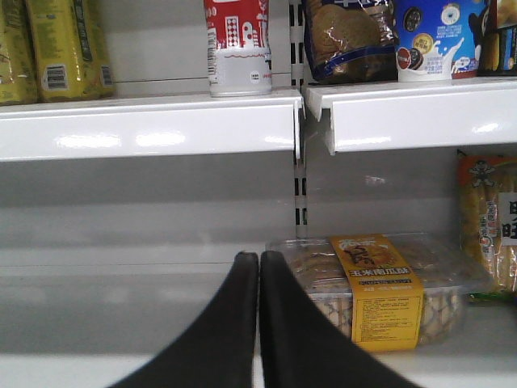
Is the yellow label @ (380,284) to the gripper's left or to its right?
right
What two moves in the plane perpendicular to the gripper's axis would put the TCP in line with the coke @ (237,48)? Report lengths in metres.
left 0.014 metres / up 0.055 metres
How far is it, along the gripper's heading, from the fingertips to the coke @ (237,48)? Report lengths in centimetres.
22.6 centimetres
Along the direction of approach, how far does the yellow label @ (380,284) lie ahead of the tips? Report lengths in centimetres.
25.7 centimetres
